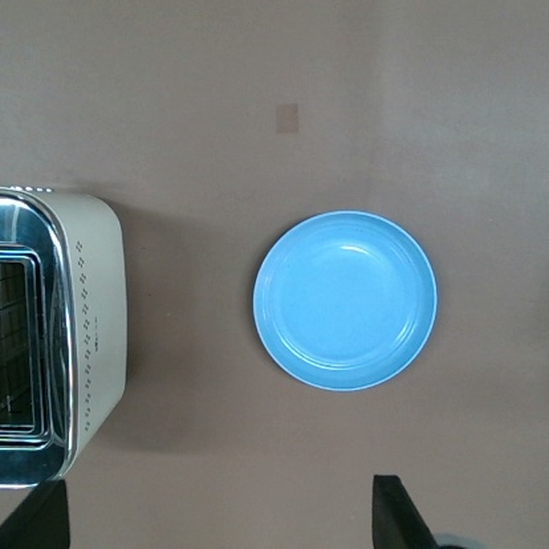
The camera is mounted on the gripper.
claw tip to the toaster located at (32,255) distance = 11 inches
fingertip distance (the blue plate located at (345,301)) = 17 inches
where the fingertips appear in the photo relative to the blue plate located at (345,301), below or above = below
